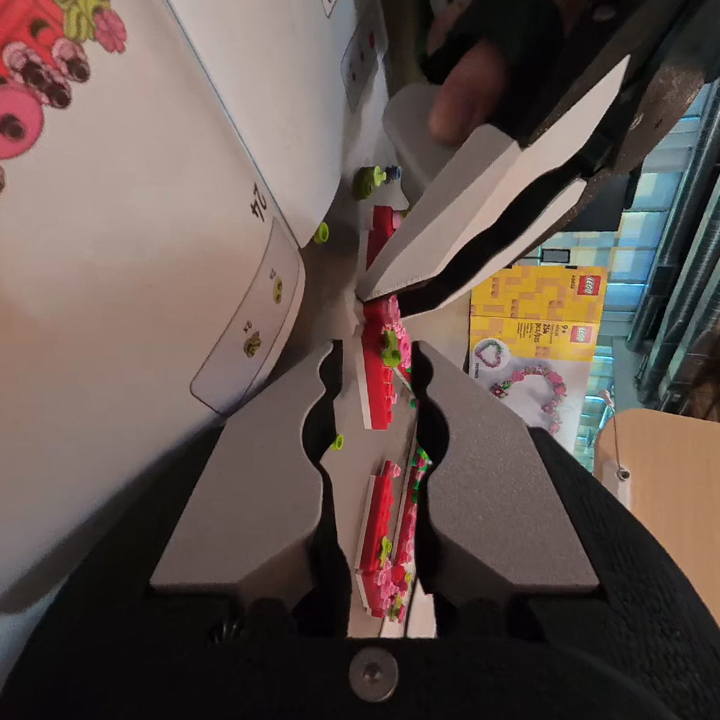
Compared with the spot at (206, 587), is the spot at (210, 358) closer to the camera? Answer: no
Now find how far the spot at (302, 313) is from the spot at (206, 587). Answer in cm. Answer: 9.9
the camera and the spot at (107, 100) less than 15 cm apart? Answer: yes
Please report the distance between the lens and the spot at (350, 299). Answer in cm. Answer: 18.4
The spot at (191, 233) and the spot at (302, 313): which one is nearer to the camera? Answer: spot at (191, 233)
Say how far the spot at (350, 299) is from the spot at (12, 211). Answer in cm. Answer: 12.9
